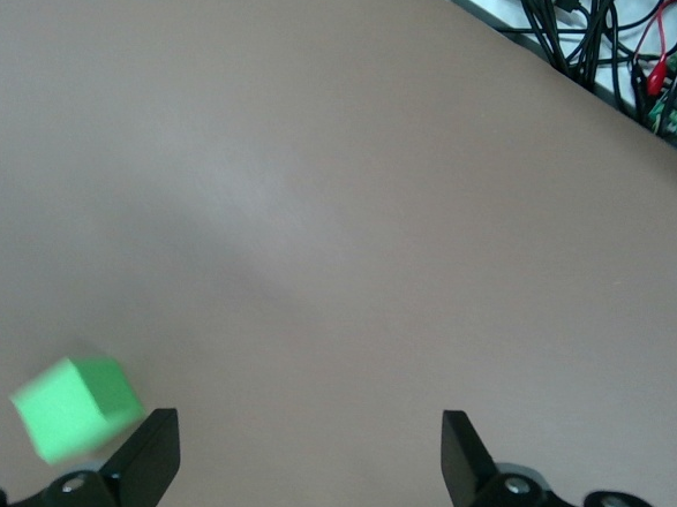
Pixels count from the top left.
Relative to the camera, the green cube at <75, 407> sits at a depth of 37 centimeters.
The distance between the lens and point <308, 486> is 39 centimeters.
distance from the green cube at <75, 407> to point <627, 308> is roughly 49 centimeters
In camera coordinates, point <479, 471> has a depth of 11 centimeters.
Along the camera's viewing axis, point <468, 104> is 45 centimeters out.
